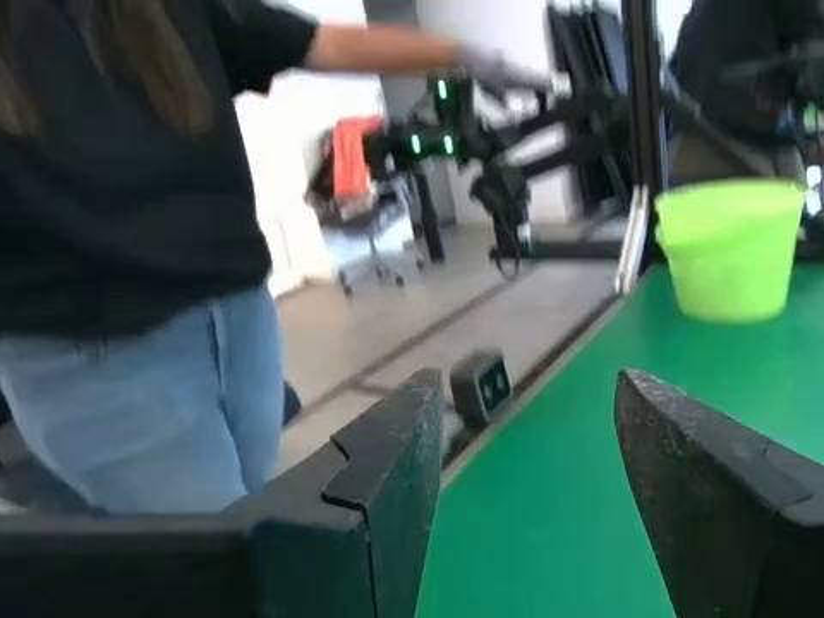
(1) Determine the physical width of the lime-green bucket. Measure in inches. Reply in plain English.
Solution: Probably around 4.8in.
